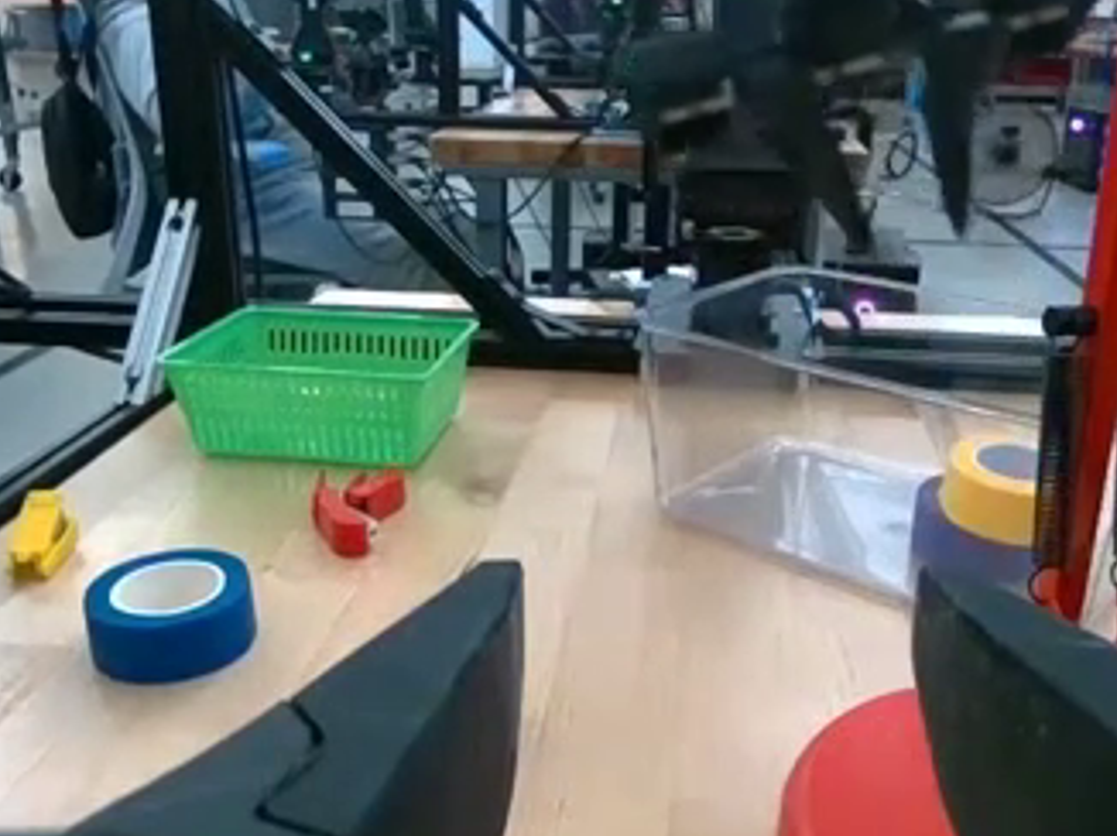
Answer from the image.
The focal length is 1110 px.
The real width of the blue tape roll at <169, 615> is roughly 6 cm.
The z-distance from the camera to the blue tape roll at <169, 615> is 41 cm.
